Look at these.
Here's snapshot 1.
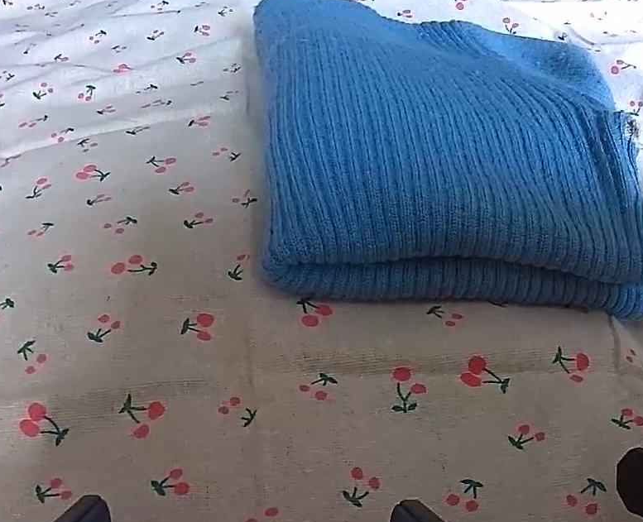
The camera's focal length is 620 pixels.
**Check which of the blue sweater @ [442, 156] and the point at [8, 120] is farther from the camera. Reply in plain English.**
Probably the point at [8, 120].

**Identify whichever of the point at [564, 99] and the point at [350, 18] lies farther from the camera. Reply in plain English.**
That's the point at [350, 18].

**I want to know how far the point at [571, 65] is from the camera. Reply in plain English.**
Looks like 30.5 centimetres.

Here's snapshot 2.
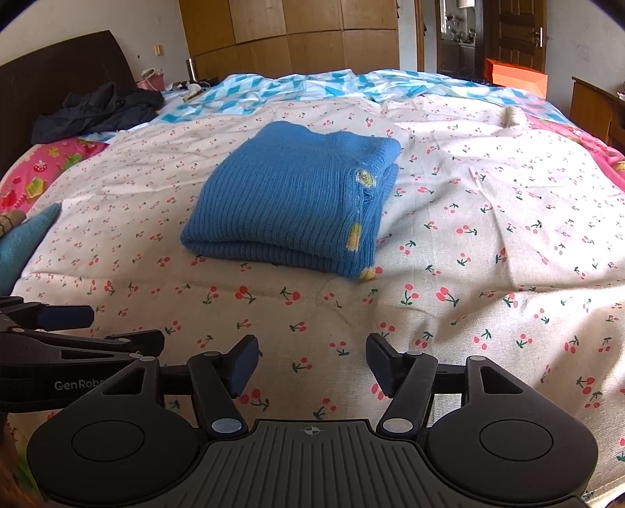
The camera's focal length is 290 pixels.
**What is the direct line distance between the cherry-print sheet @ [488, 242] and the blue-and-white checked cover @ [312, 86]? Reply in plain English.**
approx 70.1 centimetres

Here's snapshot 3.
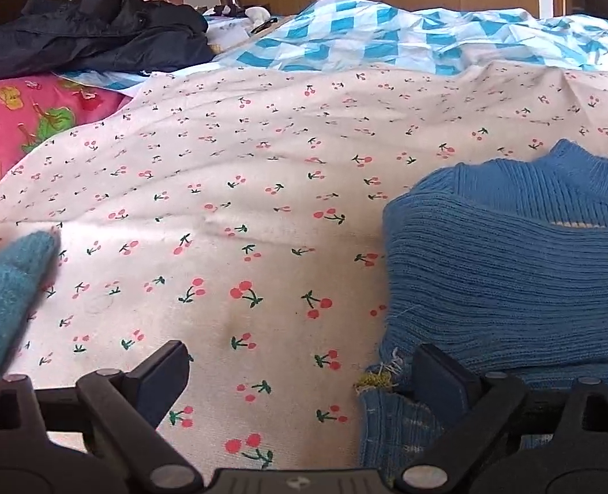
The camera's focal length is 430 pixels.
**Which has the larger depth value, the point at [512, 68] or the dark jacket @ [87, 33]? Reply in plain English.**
Probably the dark jacket @ [87, 33].

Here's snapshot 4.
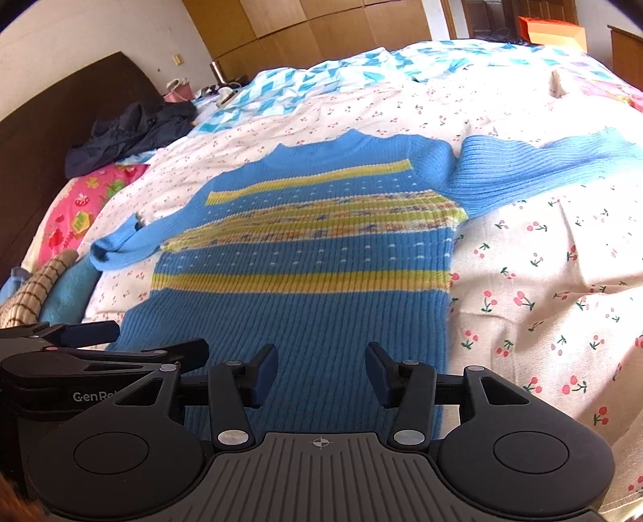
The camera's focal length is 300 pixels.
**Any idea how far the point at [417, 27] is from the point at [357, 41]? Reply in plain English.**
I get 46.0 centimetres.

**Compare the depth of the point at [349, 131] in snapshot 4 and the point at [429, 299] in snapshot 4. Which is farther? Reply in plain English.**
The point at [349, 131] in snapshot 4, I'd say.

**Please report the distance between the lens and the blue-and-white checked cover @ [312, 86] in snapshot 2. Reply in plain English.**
About 69.6 centimetres from the camera.

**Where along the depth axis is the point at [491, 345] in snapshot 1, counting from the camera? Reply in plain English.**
I'd estimate 21.8 centimetres.

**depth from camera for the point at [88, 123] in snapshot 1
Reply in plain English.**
34.2 centimetres, roughly.

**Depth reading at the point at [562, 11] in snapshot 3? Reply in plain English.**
Estimated at 206.0 centimetres.

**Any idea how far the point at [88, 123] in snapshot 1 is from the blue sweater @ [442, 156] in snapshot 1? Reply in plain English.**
I get 21.6 centimetres.

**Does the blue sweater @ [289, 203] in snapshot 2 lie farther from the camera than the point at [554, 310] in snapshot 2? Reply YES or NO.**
YES

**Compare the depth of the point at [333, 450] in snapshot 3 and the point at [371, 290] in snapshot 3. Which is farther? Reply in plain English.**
I'd go with the point at [371, 290] in snapshot 3.

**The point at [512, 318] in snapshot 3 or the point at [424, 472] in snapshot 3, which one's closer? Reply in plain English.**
The point at [424, 472] in snapshot 3.

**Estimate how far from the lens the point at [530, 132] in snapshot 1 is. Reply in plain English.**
25.1 centimetres from the camera.

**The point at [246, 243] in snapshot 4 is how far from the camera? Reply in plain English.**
30.8 centimetres from the camera.

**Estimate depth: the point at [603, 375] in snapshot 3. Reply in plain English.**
Somewhere near 12.8 centimetres.

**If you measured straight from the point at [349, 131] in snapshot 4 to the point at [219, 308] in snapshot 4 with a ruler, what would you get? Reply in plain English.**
About 29.4 centimetres.

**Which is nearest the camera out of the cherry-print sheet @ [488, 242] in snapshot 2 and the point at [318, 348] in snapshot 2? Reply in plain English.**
That's the point at [318, 348] in snapshot 2.

